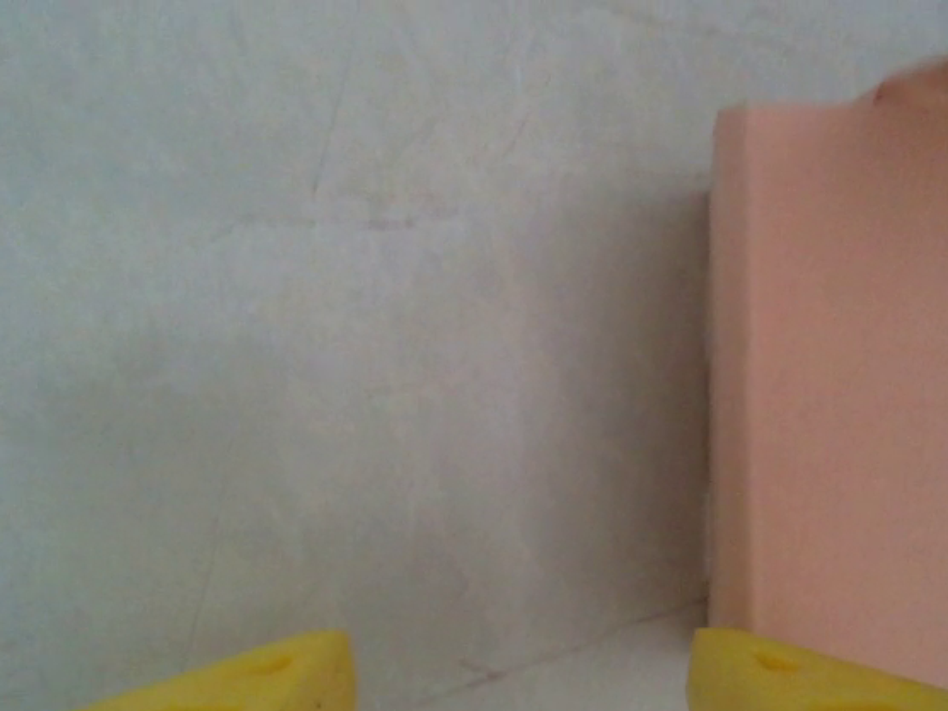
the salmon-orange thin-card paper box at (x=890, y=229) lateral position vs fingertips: right: 2.2 inches
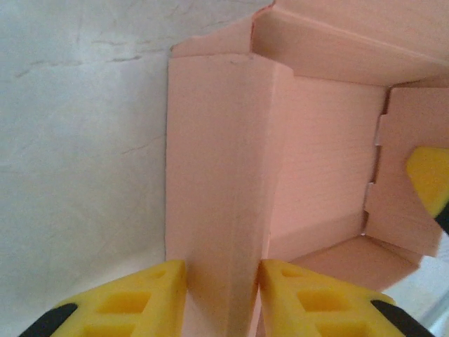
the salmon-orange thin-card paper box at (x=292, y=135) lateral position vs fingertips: right: 1.3 inches
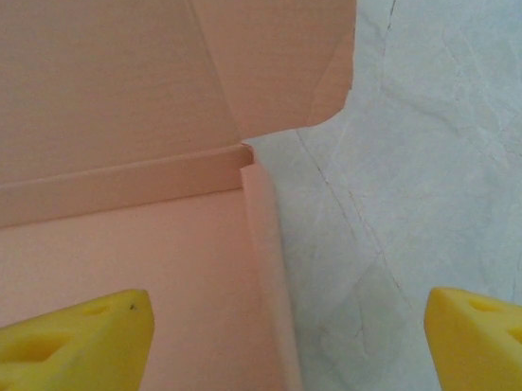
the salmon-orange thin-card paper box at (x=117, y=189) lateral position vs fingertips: left: 2.7 inches
